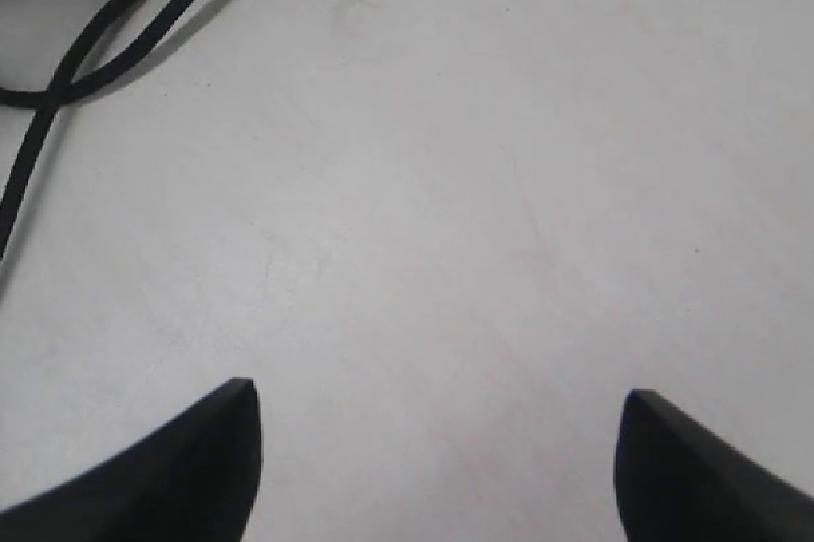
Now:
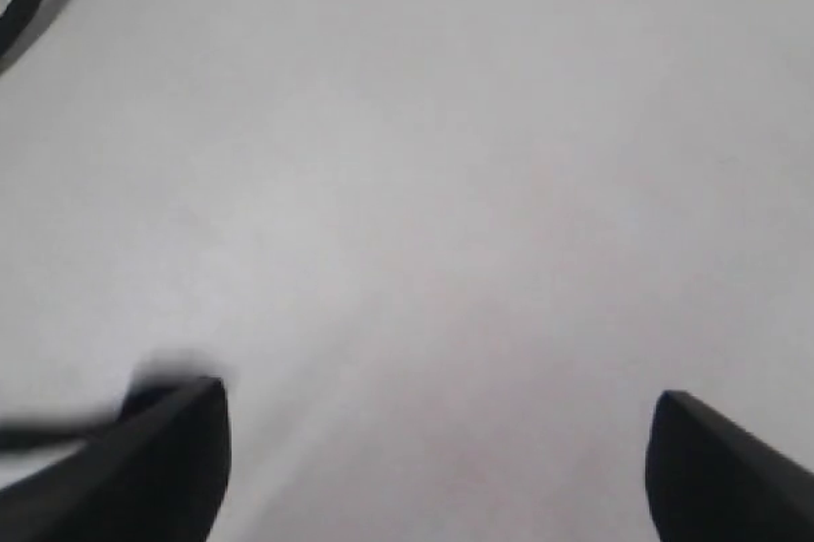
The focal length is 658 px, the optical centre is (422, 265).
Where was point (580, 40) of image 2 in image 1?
[607, 141]
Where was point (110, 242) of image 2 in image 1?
[218, 246]
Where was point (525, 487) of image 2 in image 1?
[502, 492]
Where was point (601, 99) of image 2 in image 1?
[617, 191]
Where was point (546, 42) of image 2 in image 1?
[579, 139]
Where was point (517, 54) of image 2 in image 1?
[553, 145]
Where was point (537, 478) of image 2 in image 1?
[513, 486]
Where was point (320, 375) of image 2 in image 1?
[356, 373]
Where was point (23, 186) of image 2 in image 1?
[162, 194]
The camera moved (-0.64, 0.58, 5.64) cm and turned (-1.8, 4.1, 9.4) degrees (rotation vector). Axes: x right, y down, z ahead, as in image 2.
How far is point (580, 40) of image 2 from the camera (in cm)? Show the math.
Match in image 1: (607, 141)
Lens distortion: small
Without the rotation = (607, 141) rotated by (1.8, -4.1, -9.4) degrees = (534, 97)
Shift in y = 97 - 40 = 57 px
Pixels from centre = 97 - 265 = -168 px
Depth = (focal length * move down - pixels from centre * move ahead) / shift = (658 * 0.58 - (-168) * 5.64) / 57 = (381.64 - (-947.52)) / 57 = 1329.16 / 57 = 23.3 cm
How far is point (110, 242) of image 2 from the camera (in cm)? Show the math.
Match in image 1: (218, 246)
Lens distortion: small
Without the rotation = (218, 246) rotated by (1.8, -4.1, -9.4) degrees = (163, 263)
Shift in x = 163 - 110 = 53 px
Pixels from centre = 163 - 422 = -259 px
Depth = (focal length * move right - pixels from centre * move ahead) / shift = (658 * (-0.64) - (-259) * 5.64) / 53 = (-421.12 - (-1460.76)) / 53 = 1039.64 / 53 = 19.6 cm
